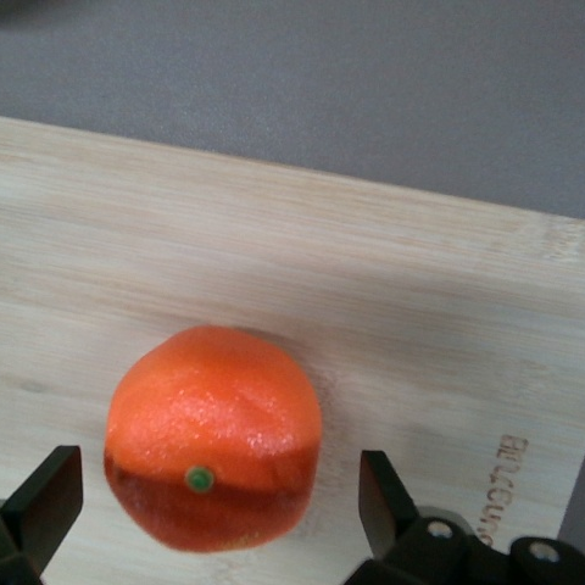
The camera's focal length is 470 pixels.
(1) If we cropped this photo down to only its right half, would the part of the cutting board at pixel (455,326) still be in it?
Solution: yes
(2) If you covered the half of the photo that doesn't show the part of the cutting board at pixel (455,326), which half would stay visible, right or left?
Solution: right
